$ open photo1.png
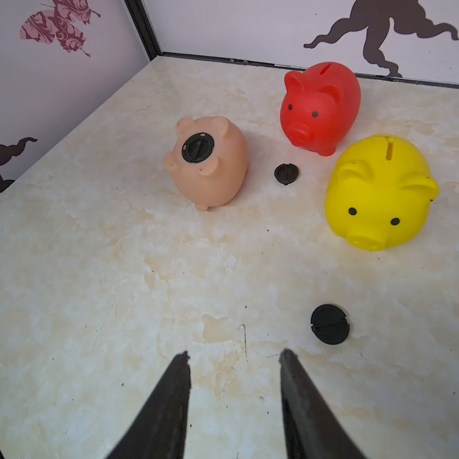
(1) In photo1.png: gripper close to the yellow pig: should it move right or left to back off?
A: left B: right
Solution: A: left
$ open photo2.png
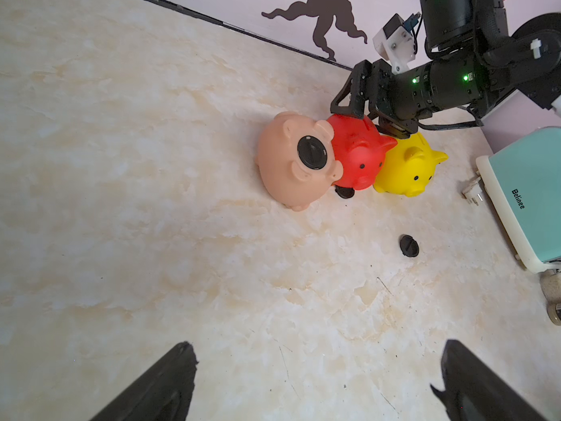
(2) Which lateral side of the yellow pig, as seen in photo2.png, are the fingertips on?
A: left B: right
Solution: A: left
